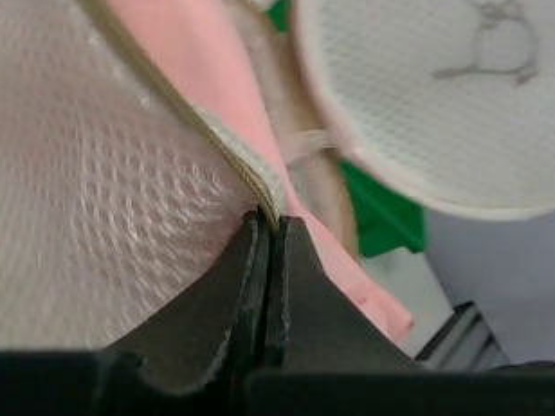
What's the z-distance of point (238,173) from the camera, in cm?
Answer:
14.9 centimetres
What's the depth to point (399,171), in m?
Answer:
0.260 metres
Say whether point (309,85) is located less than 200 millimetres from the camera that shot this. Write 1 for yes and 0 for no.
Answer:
0
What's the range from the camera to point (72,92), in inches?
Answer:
6.8 inches
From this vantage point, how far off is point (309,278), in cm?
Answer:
10.6 centimetres
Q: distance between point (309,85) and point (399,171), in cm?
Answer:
4.6 centimetres
